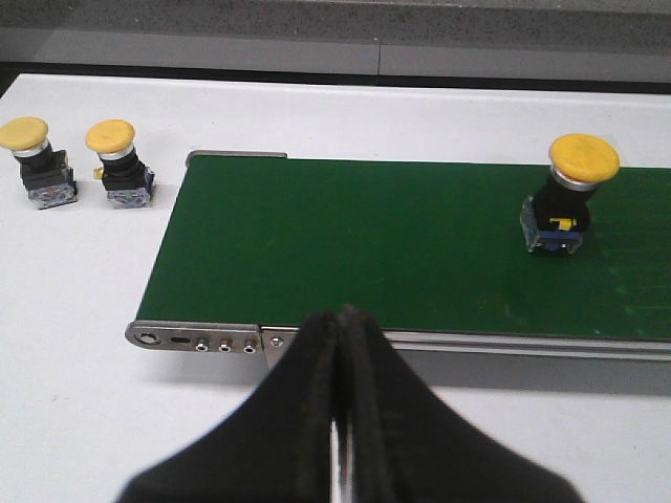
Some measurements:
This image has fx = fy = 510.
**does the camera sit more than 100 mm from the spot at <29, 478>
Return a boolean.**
true

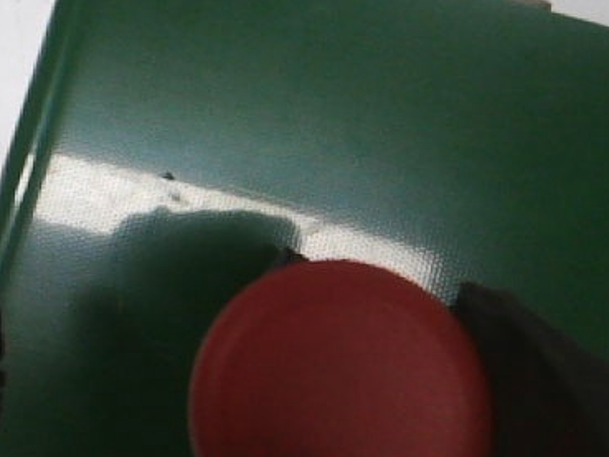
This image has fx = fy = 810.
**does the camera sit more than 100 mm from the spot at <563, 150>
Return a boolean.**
true

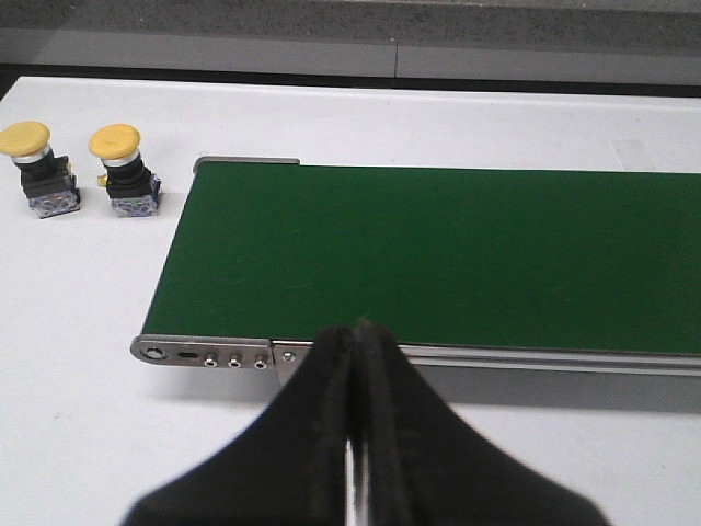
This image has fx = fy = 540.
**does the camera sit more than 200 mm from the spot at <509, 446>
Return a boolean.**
true

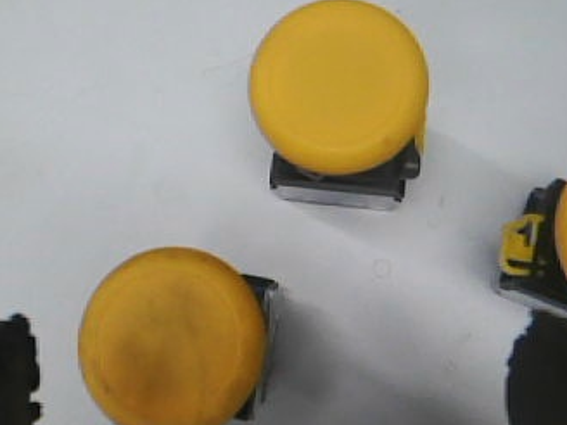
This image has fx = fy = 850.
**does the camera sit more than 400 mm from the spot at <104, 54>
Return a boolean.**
false

